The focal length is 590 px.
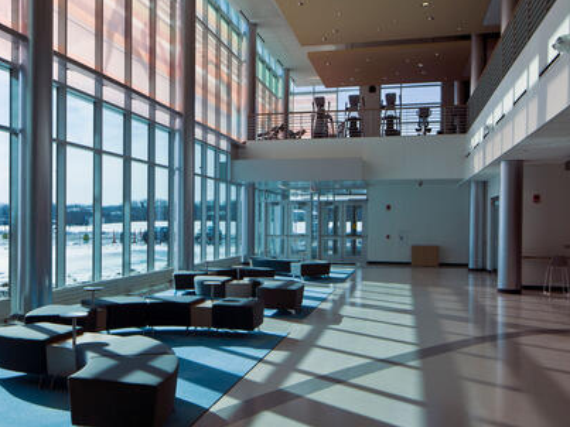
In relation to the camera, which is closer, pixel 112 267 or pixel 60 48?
pixel 60 48

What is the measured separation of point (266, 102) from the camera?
82.6ft

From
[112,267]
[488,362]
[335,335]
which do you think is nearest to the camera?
[488,362]

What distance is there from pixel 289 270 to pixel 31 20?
10.0m

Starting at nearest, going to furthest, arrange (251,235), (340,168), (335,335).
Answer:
(335,335), (340,168), (251,235)

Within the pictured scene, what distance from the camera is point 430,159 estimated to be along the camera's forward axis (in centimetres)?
1909

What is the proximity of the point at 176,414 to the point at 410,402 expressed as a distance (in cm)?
219

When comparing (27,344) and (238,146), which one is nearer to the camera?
(27,344)

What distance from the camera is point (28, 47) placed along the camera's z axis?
8857 millimetres

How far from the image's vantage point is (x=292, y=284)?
36.1 ft

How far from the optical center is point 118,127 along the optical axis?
41.2ft

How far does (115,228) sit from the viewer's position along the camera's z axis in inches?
492

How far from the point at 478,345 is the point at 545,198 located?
8.93 meters

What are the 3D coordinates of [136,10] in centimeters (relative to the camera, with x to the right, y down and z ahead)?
(-339, -463, 1306)

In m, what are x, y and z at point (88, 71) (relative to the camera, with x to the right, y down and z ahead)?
(-3.71, -2.68, 10.77)

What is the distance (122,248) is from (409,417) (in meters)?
8.97

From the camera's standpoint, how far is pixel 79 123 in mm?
11225

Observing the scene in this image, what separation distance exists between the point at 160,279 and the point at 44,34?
7161mm

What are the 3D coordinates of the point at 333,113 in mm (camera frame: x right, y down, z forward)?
(1772, -3710, 21853)

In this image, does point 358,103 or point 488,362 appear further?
point 358,103

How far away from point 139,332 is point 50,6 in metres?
5.28

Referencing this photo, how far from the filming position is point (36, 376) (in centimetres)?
614

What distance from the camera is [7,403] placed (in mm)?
5218
